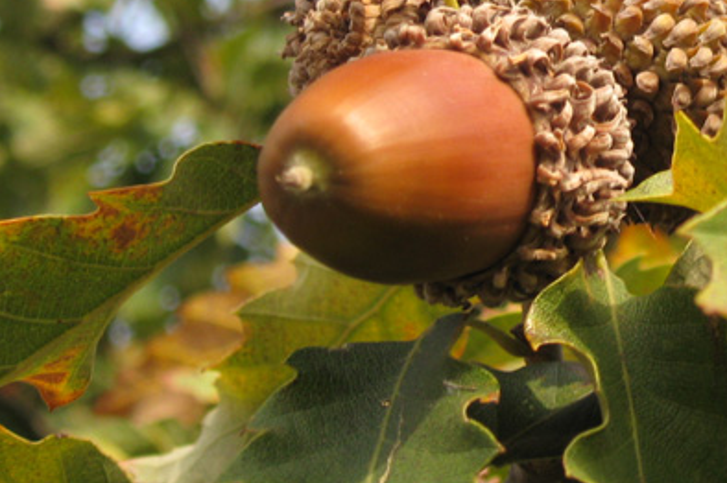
Does the acorn located at (454, 159) have a width larger than 1 centimetre?
yes

Quick check: how far is the acorn cap located at (676, 37) from the acorn located at (454, 159) (cm)?
3

